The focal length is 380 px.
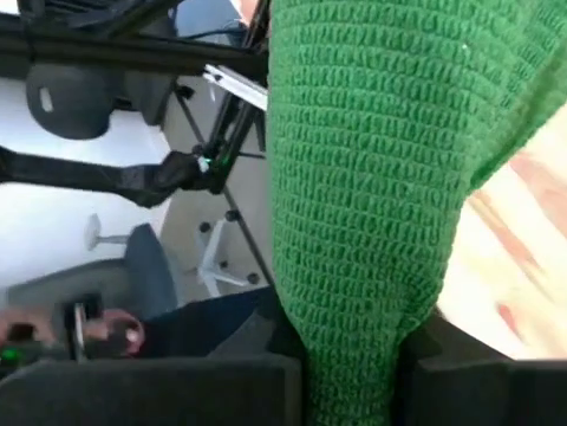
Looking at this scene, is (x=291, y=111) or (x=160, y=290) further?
(x=160, y=290)

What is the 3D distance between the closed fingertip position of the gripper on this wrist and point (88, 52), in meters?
0.416

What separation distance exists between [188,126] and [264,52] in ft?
7.376

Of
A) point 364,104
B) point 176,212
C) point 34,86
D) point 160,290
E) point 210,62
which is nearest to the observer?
point 364,104

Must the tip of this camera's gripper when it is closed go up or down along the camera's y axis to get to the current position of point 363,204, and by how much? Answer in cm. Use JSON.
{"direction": "up", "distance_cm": 2.0}

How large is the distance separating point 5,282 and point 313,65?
8.867ft

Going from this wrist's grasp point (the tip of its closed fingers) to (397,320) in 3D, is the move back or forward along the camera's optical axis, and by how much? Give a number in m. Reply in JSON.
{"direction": "back", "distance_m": 0.041}

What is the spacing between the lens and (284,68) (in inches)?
2.66

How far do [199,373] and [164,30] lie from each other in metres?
0.483

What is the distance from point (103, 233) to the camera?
2.288 metres

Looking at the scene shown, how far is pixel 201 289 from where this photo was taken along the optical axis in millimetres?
2282

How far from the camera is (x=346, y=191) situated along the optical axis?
62mm

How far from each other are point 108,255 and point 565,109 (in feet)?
7.938

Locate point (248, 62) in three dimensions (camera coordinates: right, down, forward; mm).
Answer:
(-47, -205, 522)

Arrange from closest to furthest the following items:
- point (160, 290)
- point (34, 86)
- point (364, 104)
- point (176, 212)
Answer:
point (364, 104), point (34, 86), point (160, 290), point (176, 212)

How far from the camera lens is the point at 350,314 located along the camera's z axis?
0.064 m

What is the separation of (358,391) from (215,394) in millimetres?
40

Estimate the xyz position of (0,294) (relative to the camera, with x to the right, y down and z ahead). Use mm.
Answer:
(-1606, 460, 2212)

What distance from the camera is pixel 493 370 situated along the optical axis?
3.8 centimetres

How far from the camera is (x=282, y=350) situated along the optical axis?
0.198ft

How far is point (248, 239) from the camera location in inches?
84.23

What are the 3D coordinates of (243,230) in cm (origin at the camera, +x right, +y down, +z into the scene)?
(-21.9, 9.6, 216.0)

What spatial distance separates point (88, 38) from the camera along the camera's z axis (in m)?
0.399

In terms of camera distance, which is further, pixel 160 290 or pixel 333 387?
pixel 160 290

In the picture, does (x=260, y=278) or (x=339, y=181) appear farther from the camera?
(x=260, y=278)

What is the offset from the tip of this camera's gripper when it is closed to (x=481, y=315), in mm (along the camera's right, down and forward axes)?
(171, 77, 242)

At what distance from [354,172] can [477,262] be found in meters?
0.336
